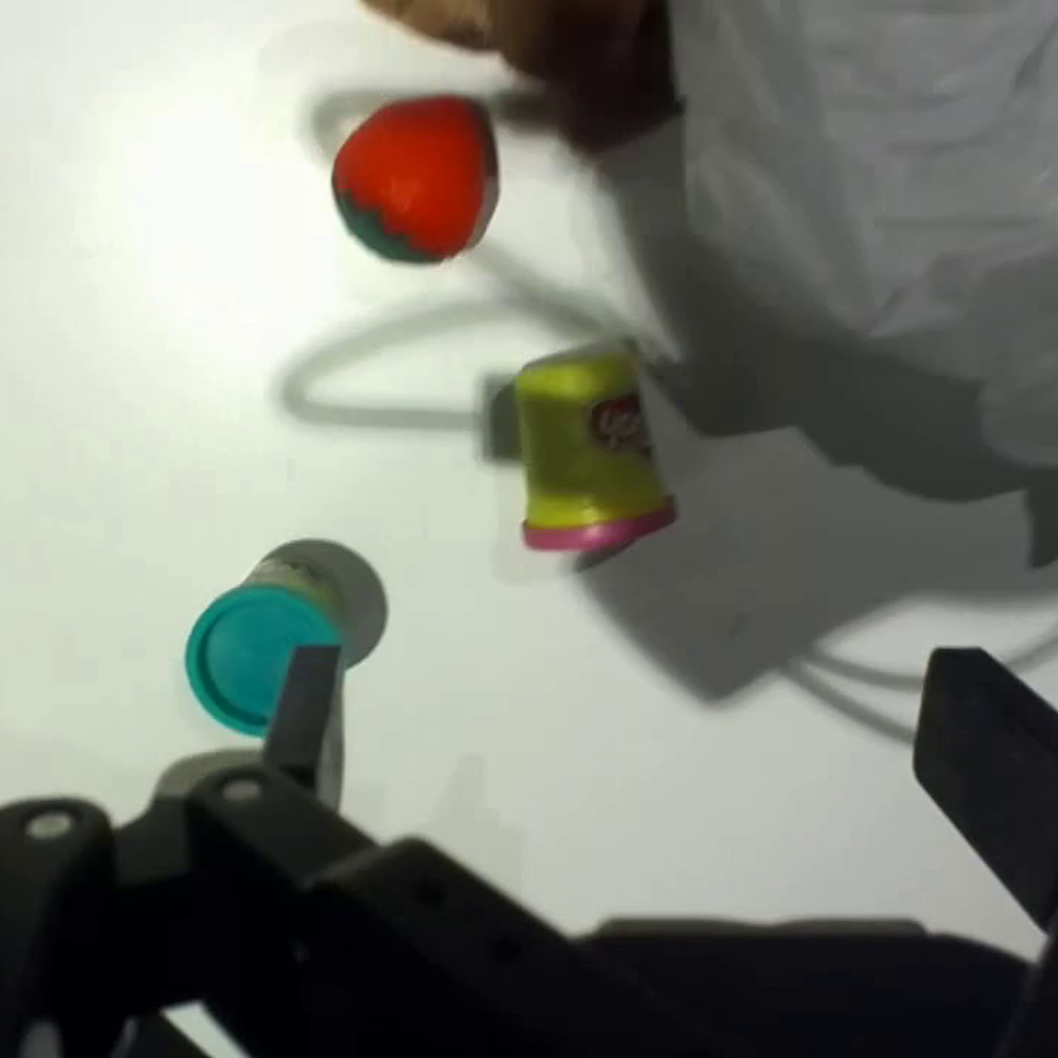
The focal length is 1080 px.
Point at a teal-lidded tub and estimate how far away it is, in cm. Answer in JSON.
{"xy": [252, 653], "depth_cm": 34.1}
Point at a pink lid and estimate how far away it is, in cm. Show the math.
Pixel: (598, 532)
Edges: (524, 542), (673, 521)
Apparent size = √((673 - 524)² + (542 - 521)²) = 150 px
Real size ≈ 4.7 cm
Distance = focal length × real size / apparent size = 1080 × 4.7 / 150 = 33.8 cm
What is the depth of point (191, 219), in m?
0.35
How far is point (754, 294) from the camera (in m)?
0.35
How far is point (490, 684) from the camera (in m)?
0.40
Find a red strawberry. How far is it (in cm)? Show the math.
Pixel: (418, 175)
Edges: (415, 97), (415, 263)
Apparent size = 263 - 97 = 166 px
Real size ≈ 4.9 cm
Distance = focal length × real size / apparent size = 1080 × 4.9 / 166 = 31.9 cm
